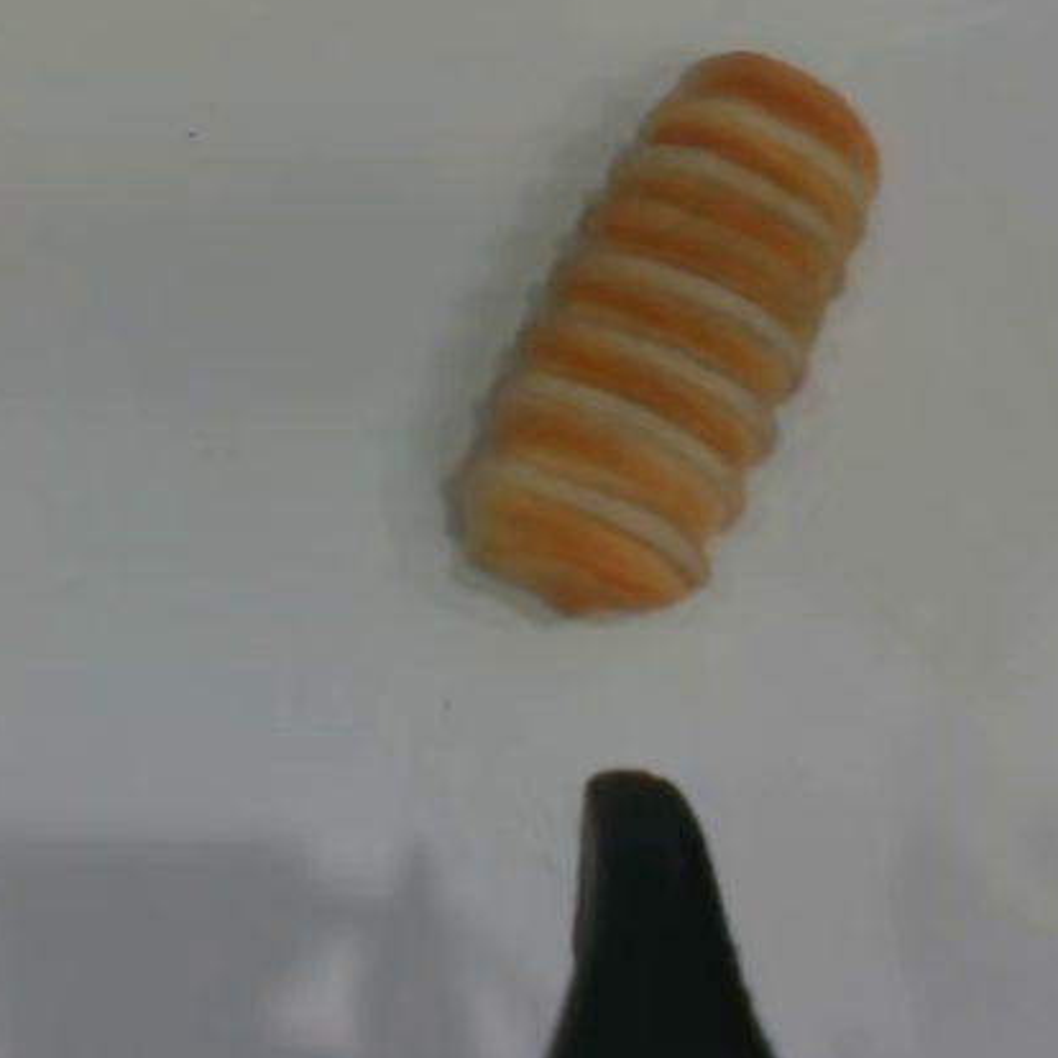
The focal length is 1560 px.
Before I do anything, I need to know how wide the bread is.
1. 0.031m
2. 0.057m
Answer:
2
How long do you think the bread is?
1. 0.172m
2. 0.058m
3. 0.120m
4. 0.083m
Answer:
3
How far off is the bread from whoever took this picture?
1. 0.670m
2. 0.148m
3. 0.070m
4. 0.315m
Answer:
4
